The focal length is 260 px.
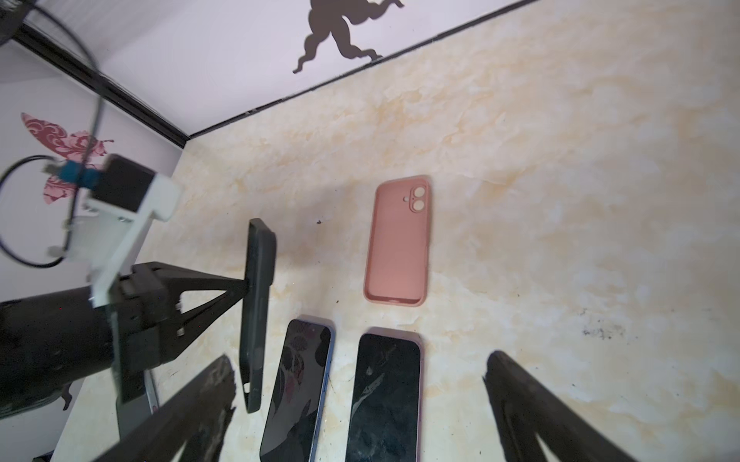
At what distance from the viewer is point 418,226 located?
0.313 metres

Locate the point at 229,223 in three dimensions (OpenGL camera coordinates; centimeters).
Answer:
(-25.1, -0.8, -50.2)

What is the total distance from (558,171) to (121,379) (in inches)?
15.57

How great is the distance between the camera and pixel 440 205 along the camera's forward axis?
0.314 meters

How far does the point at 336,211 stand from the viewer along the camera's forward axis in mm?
387

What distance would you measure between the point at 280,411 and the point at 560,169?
399 millimetres

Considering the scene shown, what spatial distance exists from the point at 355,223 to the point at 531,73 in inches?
11.24

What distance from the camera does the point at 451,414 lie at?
0.761 feet

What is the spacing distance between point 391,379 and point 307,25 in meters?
0.555

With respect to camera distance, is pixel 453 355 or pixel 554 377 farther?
pixel 453 355

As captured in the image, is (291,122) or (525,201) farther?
(291,122)

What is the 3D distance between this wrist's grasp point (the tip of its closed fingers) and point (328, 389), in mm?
241

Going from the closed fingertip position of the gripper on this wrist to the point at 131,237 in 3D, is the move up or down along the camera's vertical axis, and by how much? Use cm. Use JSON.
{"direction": "up", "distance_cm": 3.9}

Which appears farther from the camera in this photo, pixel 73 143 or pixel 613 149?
pixel 73 143

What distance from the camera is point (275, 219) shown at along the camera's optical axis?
44.3 centimetres

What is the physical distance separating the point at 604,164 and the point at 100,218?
0.422m

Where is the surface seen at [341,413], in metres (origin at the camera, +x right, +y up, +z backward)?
(-0.019, -0.195, -0.277)

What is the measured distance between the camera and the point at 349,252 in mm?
349

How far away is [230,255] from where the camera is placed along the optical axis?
46.4cm

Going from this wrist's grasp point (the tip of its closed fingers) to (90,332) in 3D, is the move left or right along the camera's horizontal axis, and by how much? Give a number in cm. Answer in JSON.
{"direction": "left", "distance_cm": 17.2}

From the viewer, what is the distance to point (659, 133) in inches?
9.46

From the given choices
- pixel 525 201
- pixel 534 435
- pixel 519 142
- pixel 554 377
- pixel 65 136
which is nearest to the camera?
pixel 534 435

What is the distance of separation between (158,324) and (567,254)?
0.335 metres

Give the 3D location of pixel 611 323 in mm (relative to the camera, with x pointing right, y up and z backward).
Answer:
(203, -78, -208)

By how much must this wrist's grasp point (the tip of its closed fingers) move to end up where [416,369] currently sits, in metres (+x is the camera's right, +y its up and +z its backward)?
(0.057, -0.085, -0.155)

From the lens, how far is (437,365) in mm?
252

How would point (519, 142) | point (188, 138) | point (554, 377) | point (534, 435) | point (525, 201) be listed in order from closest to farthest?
point (534, 435) < point (554, 377) < point (525, 201) < point (519, 142) < point (188, 138)
